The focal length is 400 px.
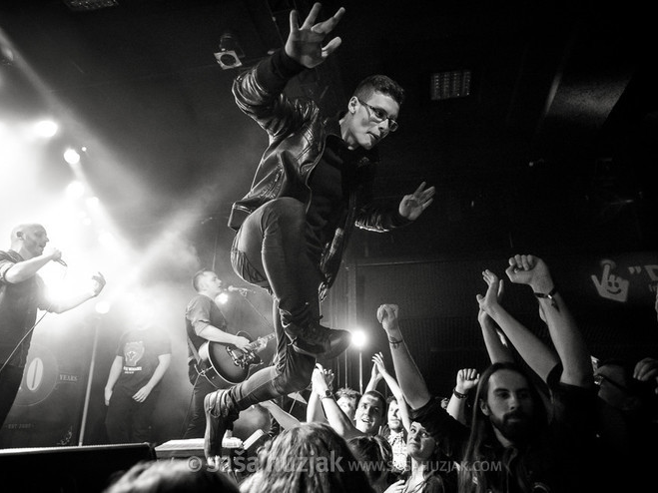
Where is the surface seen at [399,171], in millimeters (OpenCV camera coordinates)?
(1230, -1304, 6937)

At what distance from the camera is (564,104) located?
5.17 metres

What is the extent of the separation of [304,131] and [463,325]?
5.49 metres

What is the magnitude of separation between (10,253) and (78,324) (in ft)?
8.73

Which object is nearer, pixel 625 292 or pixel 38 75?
pixel 38 75

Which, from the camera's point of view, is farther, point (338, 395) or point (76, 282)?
point (76, 282)

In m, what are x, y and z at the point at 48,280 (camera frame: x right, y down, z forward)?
(-4.68, 0.57, 6.89)

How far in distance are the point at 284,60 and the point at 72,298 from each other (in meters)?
4.17

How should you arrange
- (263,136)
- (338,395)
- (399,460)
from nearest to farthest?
(399,460), (338,395), (263,136)

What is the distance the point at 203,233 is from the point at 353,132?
18.8ft

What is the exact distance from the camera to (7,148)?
5.98 meters

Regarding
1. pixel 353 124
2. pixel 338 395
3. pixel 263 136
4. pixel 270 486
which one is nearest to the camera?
pixel 270 486

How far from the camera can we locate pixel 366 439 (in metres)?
2.70

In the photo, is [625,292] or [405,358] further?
[625,292]

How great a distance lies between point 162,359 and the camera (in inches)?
254

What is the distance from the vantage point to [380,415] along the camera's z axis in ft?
12.6

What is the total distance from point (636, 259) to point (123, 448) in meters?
7.66

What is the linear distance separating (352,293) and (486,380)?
4559 mm

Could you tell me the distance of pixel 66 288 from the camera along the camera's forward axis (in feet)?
24.5

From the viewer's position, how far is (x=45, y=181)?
6.66 meters

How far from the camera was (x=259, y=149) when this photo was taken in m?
6.60

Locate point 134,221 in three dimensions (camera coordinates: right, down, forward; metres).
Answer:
(-3.76, -0.49, 7.94)

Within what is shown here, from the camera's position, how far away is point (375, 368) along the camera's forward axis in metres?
4.93
